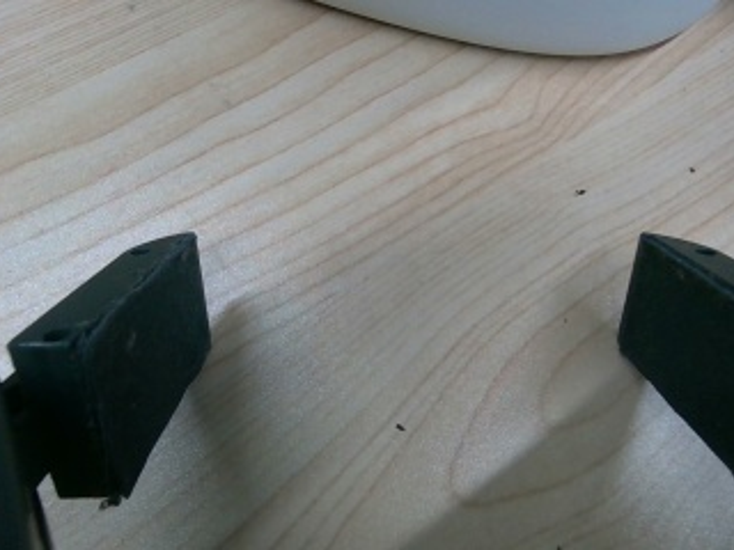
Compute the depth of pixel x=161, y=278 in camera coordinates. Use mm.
Roughly 78 mm.
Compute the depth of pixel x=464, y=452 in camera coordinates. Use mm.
Roughly 92 mm.
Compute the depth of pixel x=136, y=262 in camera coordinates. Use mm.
Roughly 80 mm.
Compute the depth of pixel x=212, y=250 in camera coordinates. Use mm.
Roughly 110 mm.
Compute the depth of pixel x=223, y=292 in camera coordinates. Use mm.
Roughly 106 mm.
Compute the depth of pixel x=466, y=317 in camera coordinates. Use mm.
Roughly 103 mm.
